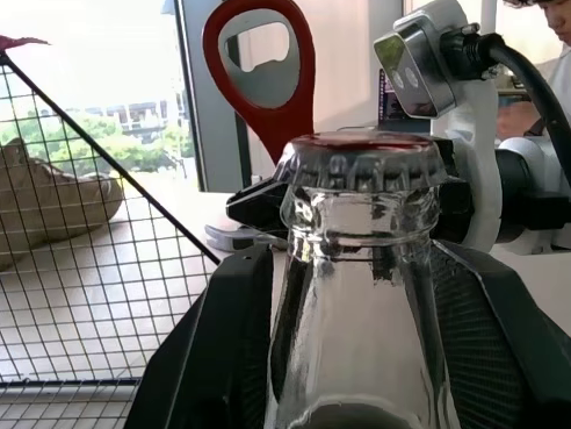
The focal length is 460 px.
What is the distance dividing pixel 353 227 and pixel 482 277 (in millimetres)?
24

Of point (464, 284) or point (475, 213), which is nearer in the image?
point (464, 284)

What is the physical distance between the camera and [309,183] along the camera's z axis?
0.09m

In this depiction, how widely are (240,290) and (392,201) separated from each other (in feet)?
0.10

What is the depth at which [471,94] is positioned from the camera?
0.614ft

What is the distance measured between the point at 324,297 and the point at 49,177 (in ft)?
1.84

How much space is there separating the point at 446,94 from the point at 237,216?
3.99 inches

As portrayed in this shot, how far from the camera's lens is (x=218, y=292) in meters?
0.08

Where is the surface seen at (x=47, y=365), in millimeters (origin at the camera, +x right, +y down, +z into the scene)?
(-164, 105, 324)

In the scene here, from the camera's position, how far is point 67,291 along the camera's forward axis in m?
0.44

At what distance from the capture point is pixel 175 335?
0.07 metres

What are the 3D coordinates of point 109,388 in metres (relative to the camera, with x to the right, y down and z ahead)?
(-0.110, 0.109, 0.291)

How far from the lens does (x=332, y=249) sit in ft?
0.28

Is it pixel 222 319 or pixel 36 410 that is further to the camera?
pixel 36 410

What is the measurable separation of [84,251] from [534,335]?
557mm

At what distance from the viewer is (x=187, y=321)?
0.236 ft

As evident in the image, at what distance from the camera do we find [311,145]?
8.8 cm

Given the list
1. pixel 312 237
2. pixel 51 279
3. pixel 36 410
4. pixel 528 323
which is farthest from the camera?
pixel 51 279

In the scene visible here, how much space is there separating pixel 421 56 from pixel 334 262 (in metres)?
0.13

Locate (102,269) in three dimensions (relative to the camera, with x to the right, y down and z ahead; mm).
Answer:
(-189, 57, 489)

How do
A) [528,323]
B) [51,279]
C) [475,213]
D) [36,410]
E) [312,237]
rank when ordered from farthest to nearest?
[51,279]
[36,410]
[475,213]
[312,237]
[528,323]

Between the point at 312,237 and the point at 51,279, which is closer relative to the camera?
the point at 312,237

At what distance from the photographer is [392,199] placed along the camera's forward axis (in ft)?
0.27
